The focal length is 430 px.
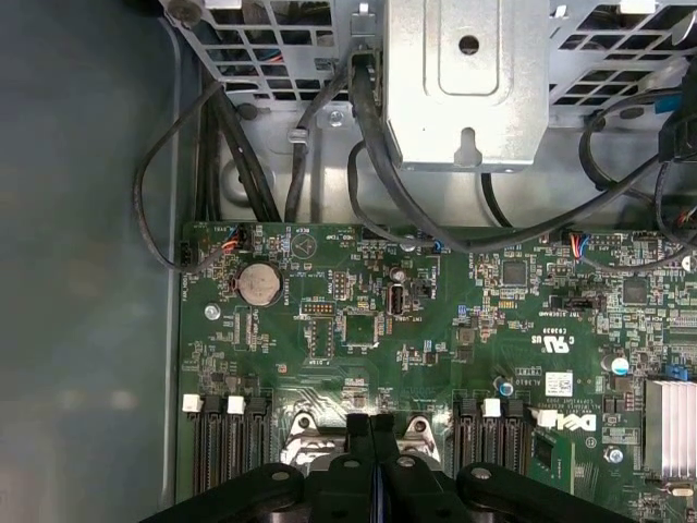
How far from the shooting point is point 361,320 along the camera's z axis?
0.209m

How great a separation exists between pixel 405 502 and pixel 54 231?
4.77 inches

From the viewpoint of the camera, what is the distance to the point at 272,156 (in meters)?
0.230

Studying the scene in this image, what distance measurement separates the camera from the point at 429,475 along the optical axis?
0.105m

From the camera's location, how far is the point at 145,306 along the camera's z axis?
18.3 cm

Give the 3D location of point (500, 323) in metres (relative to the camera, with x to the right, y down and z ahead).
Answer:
(0.074, 0.027, 0.208)

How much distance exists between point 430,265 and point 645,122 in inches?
5.41

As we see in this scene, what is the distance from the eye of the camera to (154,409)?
19.2 cm

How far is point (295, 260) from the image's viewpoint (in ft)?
0.692

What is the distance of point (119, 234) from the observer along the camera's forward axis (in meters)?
0.162

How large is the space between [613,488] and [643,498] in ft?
0.047

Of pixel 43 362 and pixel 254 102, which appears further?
pixel 254 102

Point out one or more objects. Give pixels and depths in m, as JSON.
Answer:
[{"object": "metal drive cage", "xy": [467, 77], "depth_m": 0.128}]

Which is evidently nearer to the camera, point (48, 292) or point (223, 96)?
point (48, 292)

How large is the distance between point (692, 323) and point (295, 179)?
20.6 cm

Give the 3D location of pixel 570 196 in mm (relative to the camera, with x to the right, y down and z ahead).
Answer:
(116, -36, 222)

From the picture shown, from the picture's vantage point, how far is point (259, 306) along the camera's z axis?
0.208 meters
